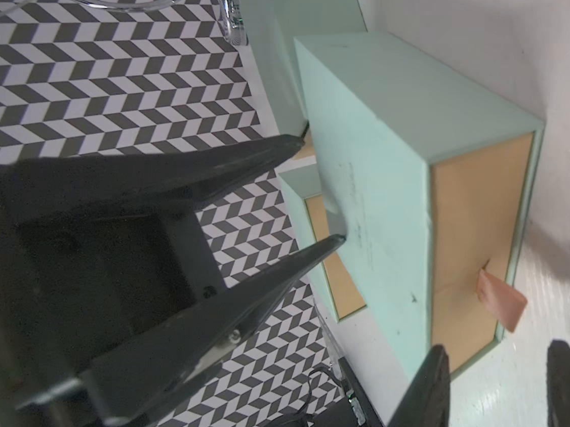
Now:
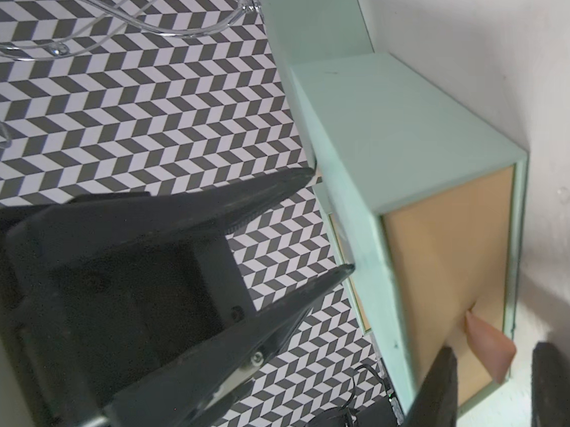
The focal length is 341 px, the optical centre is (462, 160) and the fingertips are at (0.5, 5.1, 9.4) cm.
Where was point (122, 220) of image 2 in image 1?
[103, 175]
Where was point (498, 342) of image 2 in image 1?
[509, 295]
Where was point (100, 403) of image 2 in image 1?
[75, 366]
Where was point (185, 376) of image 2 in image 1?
[174, 338]
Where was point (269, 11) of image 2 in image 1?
out of view
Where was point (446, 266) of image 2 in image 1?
[470, 222]
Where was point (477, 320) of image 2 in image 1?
[490, 277]
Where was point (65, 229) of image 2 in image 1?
[34, 183]
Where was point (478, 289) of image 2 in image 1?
[491, 248]
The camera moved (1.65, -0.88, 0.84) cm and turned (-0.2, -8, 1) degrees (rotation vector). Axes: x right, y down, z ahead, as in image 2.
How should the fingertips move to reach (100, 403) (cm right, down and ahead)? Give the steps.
Same point in image 1: (75, 366)
Lens distortion: small
Without the rotation = (75, 366) rotated by (0.2, 8, -1) degrees = (173, 344)
Disparity in x = 173 - 100 = 73 px
Pixels from centre = 173 - 462 = -289 px
Depth = (focal length × move right - pixels from centre × move ahead) / disparity = (341 × 1.65 - (-289) × 0.84) / 73 = (562.65 - (-242.76)) / 73 = 805.41 / 73 = 11.0 cm
Right of the camera ≈ -11.7 cm
Down from the camera ≈ 7.3 cm
Offset = (right, down, depth) - fingertips = (-11.7, 7.3, 11.0) - (0.5, 5.1, 9.4) = (-12.2, 2.2, 1.6) cm
Between the fingers? no
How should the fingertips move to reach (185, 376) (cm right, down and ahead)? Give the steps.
Same point in image 1: (174, 338)
Lens distortion: small
Without the rotation = (174, 338) rotated by (0.2, 8, -1) degrees = (250, 323)
Disparity in x = 250 - 185 = 65 px
Pixels from centre = 250 - 462 = -212 px
Depth = (focal length × move right - pixels from centre × move ahead) / disparity = (341 × 1.65 - (-212) × 0.84) / 65 = (562.65 - (-178.08)) / 65 = 740.73 / 65 = 11.4 cm
Right of the camera ≈ -9.3 cm
Down from the camera ≈ 6.7 cm
Offset = (right, down, depth) - fingertips = (-9.3, 6.7, 11.4) - (0.5, 5.1, 9.4) = (-9.8, 1.6, 2.0) cm
Between the fingers? no
